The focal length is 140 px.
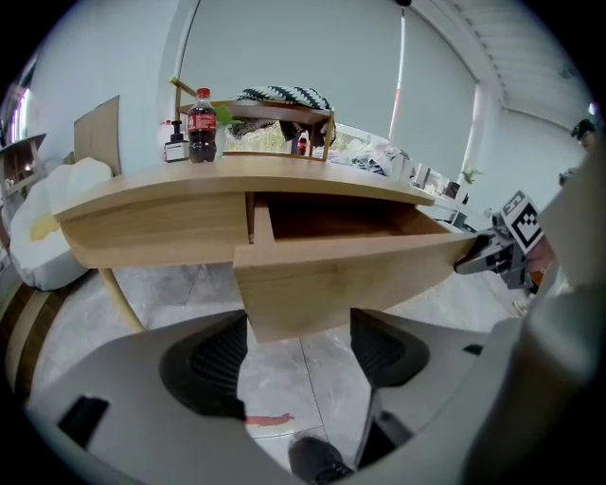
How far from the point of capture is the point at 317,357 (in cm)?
35.7

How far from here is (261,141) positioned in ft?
3.48

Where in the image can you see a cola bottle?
(200,112)

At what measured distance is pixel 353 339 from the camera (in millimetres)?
84

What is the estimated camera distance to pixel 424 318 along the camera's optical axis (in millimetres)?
462

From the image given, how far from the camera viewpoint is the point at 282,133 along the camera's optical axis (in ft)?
2.44

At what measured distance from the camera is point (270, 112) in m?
0.51

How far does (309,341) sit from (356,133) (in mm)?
1726

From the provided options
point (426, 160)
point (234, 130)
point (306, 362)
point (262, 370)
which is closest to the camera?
point (262, 370)

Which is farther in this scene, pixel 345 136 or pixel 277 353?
pixel 345 136

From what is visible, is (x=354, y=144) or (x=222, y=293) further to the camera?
(x=354, y=144)

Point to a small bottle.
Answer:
(174,141)

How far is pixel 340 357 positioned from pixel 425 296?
0.56 meters

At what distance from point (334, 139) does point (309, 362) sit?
37.34 inches

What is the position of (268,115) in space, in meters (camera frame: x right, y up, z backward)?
(-0.171, 0.625, -0.562)

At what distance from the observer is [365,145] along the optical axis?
111.3 cm

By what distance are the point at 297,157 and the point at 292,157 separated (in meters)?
0.03

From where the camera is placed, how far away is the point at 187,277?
505 mm

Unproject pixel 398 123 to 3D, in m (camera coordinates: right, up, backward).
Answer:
(0.853, 1.059, -0.926)

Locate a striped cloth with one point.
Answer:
[283, 94]
